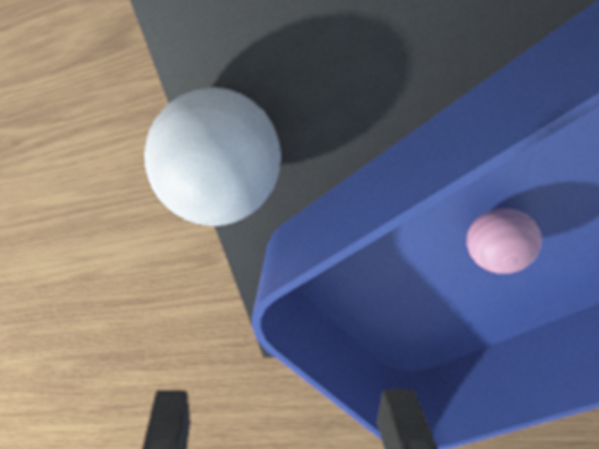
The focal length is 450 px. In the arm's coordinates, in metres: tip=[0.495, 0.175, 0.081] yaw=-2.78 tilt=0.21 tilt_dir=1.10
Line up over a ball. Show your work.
Ball: at (213, 156)
Spot straight below the gripper: (310, 183)
Offset right in the image ≈ -0.041 m
Offset up in the image ≈ 0.045 m
Image right, in the arm's axes = (cos(yaw), sin(yaw)) = (cos(-2.78), sin(-2.78)) = (-0.935, -0.354)
Image up, in the arm's axes = (-sin(yaw), cos(yaw)) = (0.354, -0.935)
Move = offset right × image right + offset up × image up = -0.041 × (-0.935, -0.354) + 0.045 × (0.354, -0.935) = (0.054, -0.028) m
Goal = tip + move = (0.495, 0.175) + (0.054, -0.028) = (0.549, 0.147) m
Distance to move = √(0.054² + (-0.028)²) = 0.061 m
Lined up before moving (within 0.02 m)? 0.061 ≥ 0.02, so no
